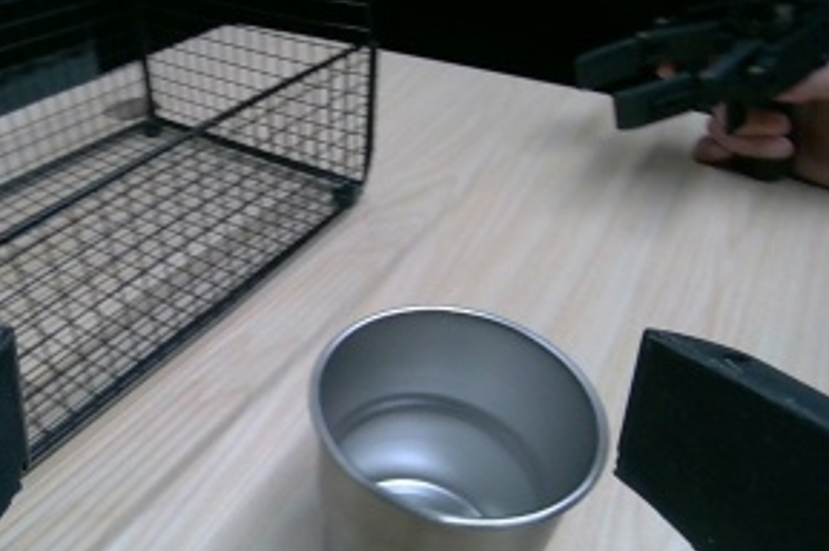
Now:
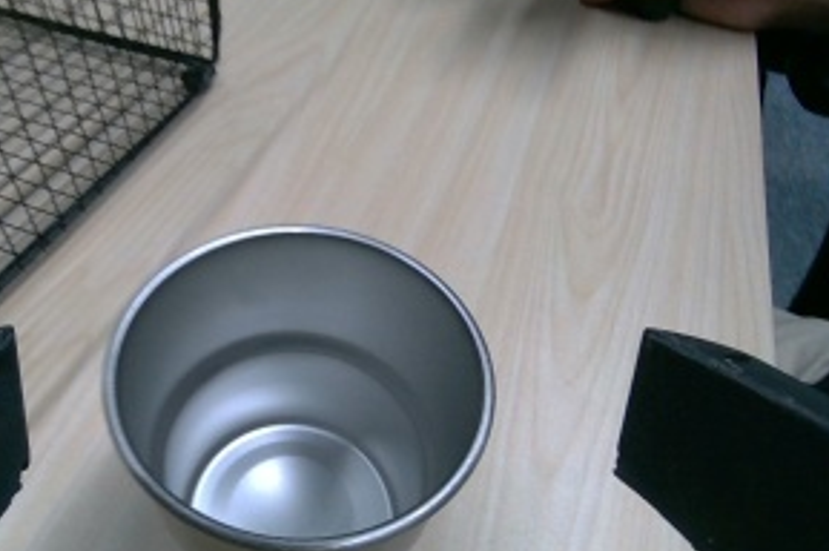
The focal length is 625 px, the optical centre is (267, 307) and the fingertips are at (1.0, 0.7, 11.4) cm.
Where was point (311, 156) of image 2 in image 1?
[441, 267]
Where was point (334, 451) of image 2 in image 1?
[454, 509]
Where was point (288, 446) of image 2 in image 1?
[417, 499]
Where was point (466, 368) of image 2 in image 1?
[583, 431]
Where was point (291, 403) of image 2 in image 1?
[425, 460]
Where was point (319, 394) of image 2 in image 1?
[449, 455]
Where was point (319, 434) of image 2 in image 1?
[444, 494]
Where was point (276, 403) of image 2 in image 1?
[413, 455]
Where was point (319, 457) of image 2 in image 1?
[443, 510]
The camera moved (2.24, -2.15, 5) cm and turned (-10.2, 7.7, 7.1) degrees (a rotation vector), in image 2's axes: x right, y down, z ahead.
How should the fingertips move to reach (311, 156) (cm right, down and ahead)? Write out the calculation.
Match in image 1: (441, 267)
Lens distortion: small
Without the rotation = (441, 267) rotated by (10.2, -7.7, -7.1) degrees = (344, 139)
Disparity in x = 344 - 311 = 33 px
Pixels from centre = 344 - 267 = 77 px
Depth = (focal length * move right - pixels from centre * move ahead) / disparity = (625 * 2.24 - 77 * 5) / 33 = (1400 - 385) / 33 = 1015 / 33 = 30.8 cm
Right of the camera = (x - centre x) * depth / focal length = (311 - 267) * 30.8 / 625 = 2.2 cm
Down from the camera = (y - centre y) * depth / focal length = (156 - 307) * 30.8 / 625 = -7.4 cm
From the fingertips = (right, down, depth) - fingertips = (2.2, -7.4, 30.8) - (1.0, 0.7, 11.4) = (1.2, -8.1, 19.4) cm
If I closed now, would that point be between the fingertips? no
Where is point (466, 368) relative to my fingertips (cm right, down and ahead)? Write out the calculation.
Match in image 1: (583, 431)
Lens distortion: small
Without the rotation = (583, 431) rotated by (10.2, -7.7, -7.1) degrees = (485, 283)
Disparity in y = 283 - 368 = -85 px
Pixels from centre = 283 - 307 = -24 px
Depth = (focal length * move down - pixels from centre * move ahead) / disparity = (625 * (-2.15) - (-24) * 5) / (-85) = (-1343.75 - (-120)) / (-85) = -1223.75 / (-85) = 14.4 cm
Right of the camera = (x - centre x) * depth / focal length = (466 - 267) * 14.4 / 625 = 4.6 cm
Down from the camera = (y - centre y) * depth / focal length = (368 - 307) * 14.4 / 625 = 1.4 cm
From the fingertips = (right, down, depth) - fingertips = (4.6, 1.4, 14.4) - (1.0, 0.7, 11.4) = (3.6, 0.7, 3.0) cm
If I closed now, would that point be between the fingertips? no
